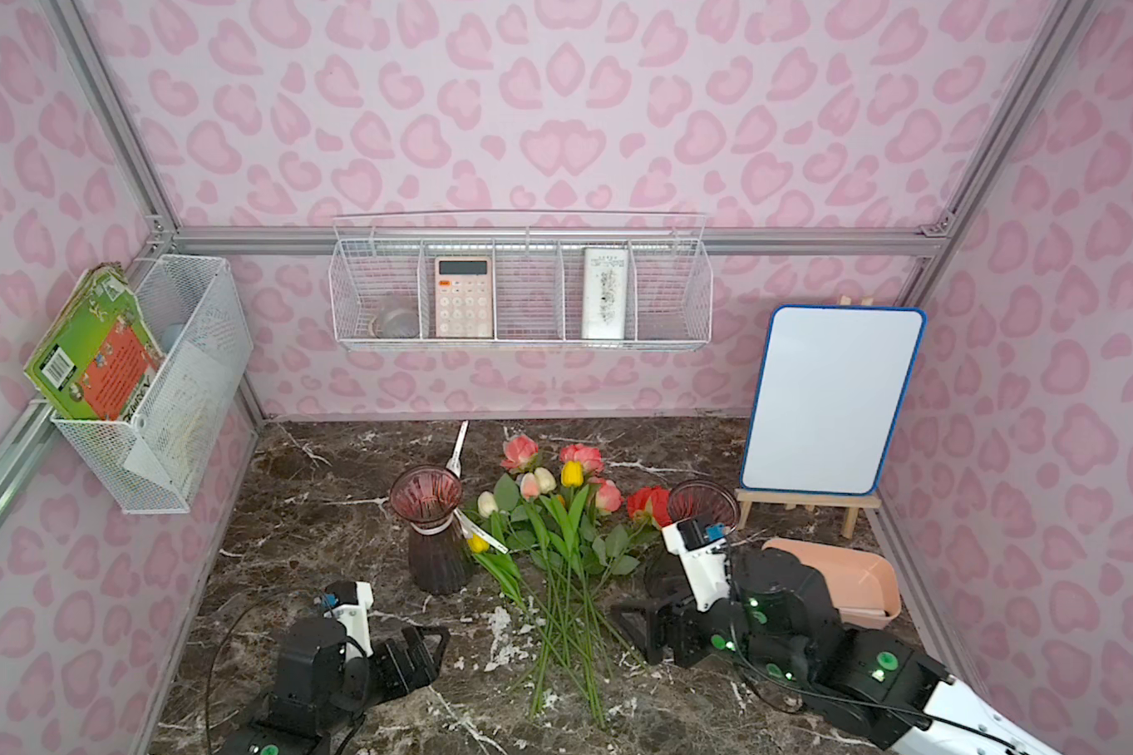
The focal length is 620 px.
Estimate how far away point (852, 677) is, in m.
0.50
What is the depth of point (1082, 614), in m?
0.78
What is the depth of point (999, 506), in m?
0.91
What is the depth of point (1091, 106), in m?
0.75
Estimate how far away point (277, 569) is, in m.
1.02
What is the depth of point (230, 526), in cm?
108.2
